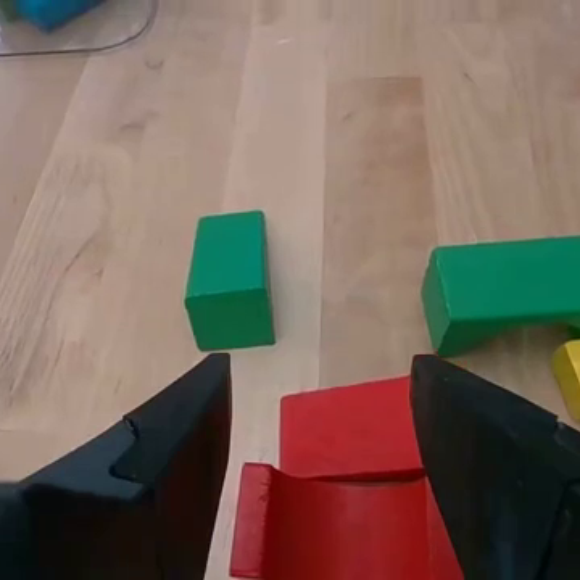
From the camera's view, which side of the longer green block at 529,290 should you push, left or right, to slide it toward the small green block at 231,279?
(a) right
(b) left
(a) right
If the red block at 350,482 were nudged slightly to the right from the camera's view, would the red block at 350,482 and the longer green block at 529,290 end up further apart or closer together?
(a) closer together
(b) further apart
(a) closer together
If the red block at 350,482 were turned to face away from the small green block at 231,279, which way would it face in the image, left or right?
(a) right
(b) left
(a) right
